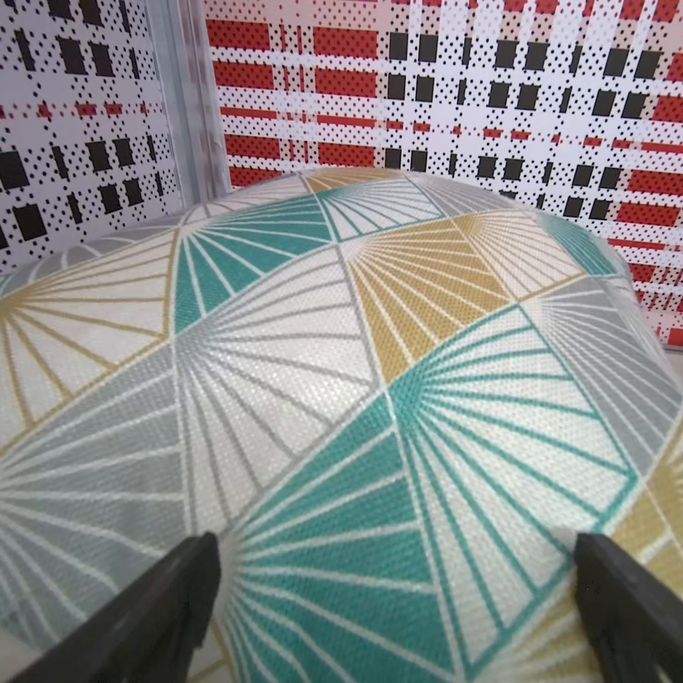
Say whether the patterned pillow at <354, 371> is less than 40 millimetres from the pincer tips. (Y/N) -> N
